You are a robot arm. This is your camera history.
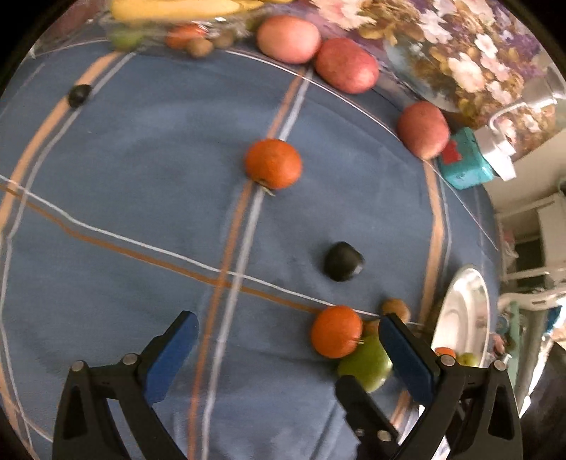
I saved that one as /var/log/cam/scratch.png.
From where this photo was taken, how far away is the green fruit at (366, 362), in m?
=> 0.12m
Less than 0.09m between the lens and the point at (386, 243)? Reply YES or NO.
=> NO
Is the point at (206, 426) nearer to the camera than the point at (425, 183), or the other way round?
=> The point at (206, 426)
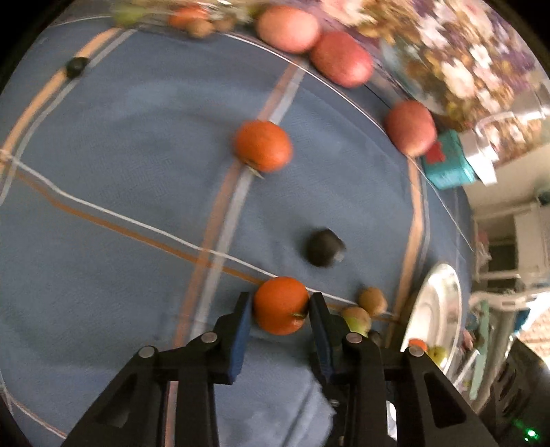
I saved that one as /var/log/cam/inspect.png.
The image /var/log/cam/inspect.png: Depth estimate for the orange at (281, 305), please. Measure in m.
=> 0.11m
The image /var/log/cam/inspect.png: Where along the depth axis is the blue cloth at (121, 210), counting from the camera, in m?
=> 0.10m
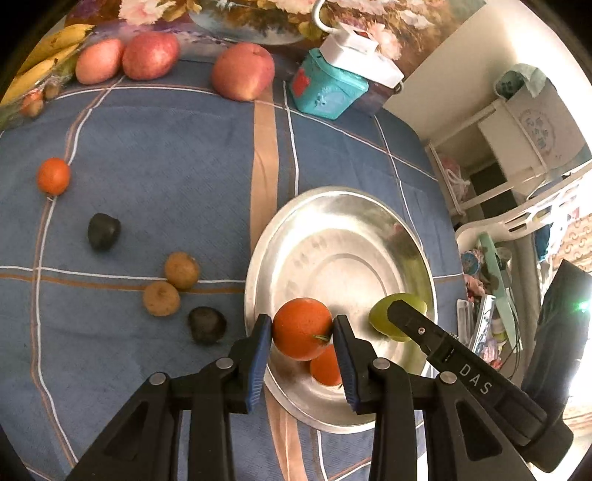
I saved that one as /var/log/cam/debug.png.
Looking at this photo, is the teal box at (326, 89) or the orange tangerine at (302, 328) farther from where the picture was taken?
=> The teal box
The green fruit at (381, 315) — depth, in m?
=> 0.21m
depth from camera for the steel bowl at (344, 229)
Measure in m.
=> 0.24m
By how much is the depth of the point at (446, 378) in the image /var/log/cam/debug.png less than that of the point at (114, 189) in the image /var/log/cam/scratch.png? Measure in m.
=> 0.05m
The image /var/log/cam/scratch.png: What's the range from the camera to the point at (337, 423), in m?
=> 0.14m
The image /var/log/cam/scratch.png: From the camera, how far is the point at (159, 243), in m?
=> 0.12m
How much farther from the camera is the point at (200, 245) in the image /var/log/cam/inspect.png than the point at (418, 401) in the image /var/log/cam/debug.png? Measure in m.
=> 0.06m
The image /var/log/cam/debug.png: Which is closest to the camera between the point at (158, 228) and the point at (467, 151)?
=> The point at (158, 228)
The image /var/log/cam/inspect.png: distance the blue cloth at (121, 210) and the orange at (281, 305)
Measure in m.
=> 0.11m
